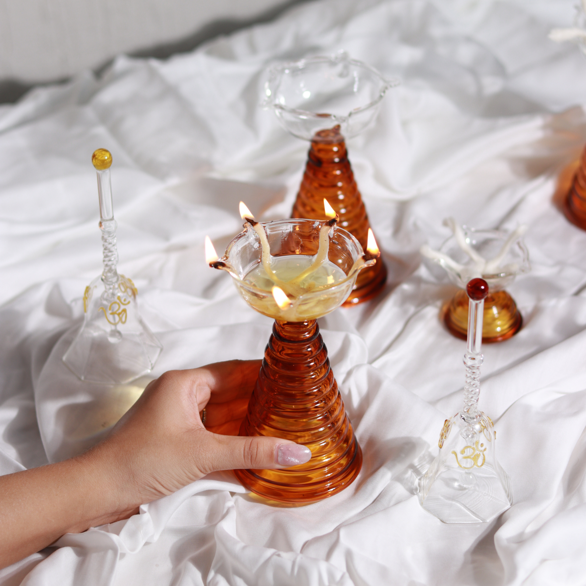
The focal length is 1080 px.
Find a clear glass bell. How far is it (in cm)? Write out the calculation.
Position in the image: (468, 445)
Edges: (463, 521), (478, 278)
Apparent size = sqrt((478 - 463)^2 + (521 - 278)^2) = 243 px
Physical size ≈ 14.4 cm
Depth = focal length * physical size / apparent size = 1080 * 14.4 / 243 = 64.0 cm
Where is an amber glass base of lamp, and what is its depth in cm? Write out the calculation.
Position in the image: (302, 418)
Edges: (291, 323), (309, 502)
Apparent size = sqrt((309 - 291)^2 + (502 - 323)^2) = 180 px
Physical size ≈ 10.7 cm
Depth = focal length * physical size / apparent size = 1080 * 10.7 / 180 = 64.2 cm
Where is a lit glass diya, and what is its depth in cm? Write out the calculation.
Position in the image: (297, 346)
Edges: (290, 219), (306, 501)
Apparent size = sqrt((306 - 290)^2 + (501 - 219)^2) = 282 px
Physical size ≈ 16.7 cm
Depth = focal length * physical size / apparent size = 1080 * 16.7 / 282 = 64.0 cm
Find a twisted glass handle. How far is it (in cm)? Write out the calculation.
Position in the image: (473, 355)
Edges: (469, 439), (478, 278)
Apparent size = sqrt((478 - 469)^2 + (439 - 278)^2) = 161 px
Physical size ≈ 9.0 cm
Depth = focal length * physical size / apparent size = 1080 * 9.0 / 161 = 60.4 cm
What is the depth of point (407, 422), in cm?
67.3
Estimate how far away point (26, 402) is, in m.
0.739
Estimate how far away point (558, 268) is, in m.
0.836
